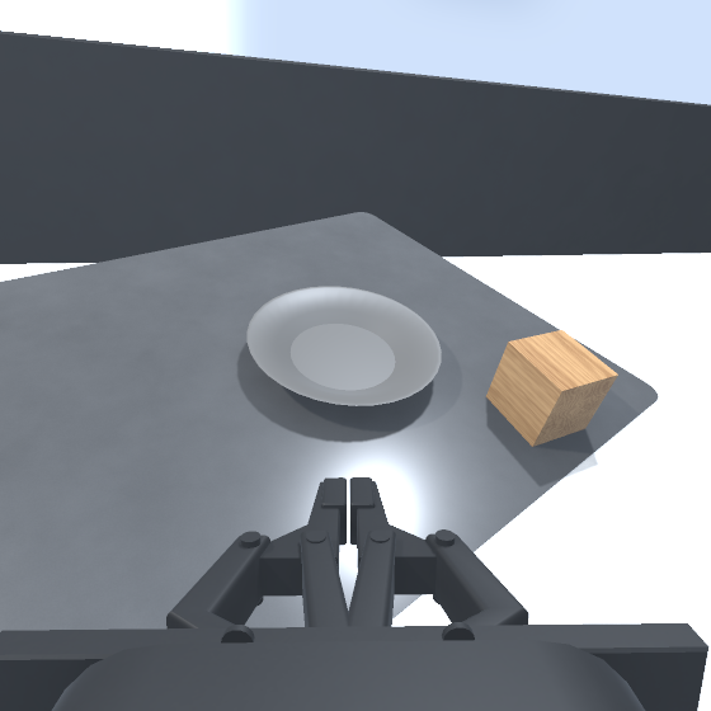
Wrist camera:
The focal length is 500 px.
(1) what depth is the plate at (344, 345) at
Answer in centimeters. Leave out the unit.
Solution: 37.9
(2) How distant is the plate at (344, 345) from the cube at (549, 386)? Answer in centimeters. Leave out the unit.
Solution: 14.9
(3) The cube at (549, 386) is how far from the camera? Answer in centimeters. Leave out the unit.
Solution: 30.6
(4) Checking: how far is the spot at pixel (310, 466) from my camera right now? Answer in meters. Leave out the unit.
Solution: 0.291
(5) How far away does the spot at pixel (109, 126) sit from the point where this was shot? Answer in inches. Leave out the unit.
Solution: 26.8
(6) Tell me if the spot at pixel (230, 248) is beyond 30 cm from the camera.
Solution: Yep.
